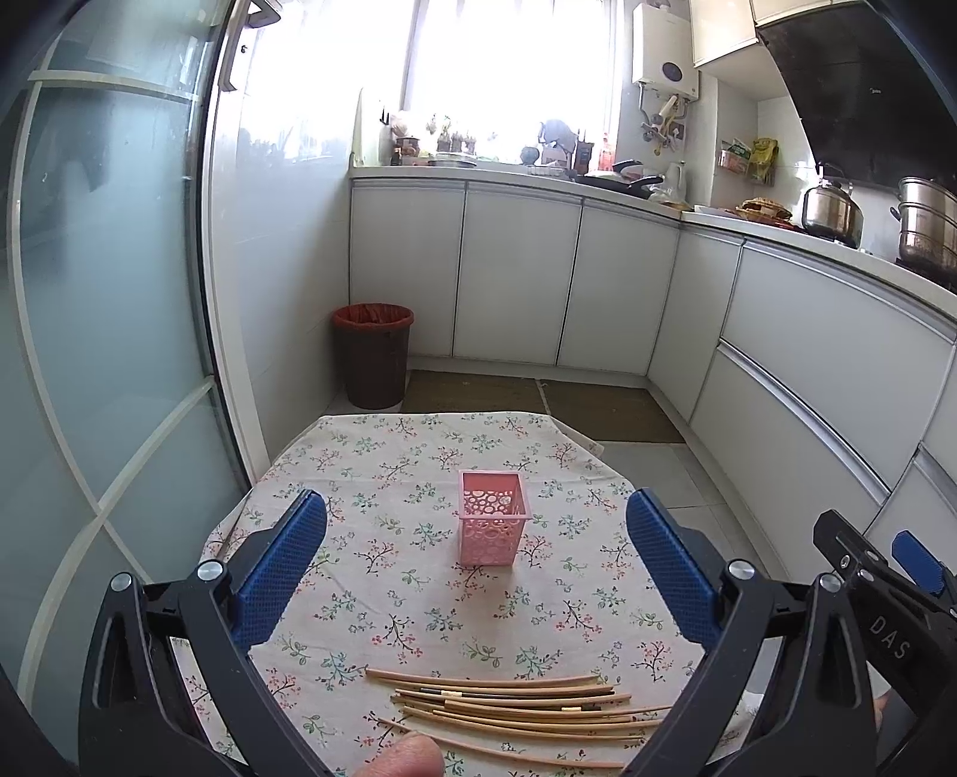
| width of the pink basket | 3 inches |
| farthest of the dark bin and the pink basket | The dark bin |
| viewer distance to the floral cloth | 14 inches |
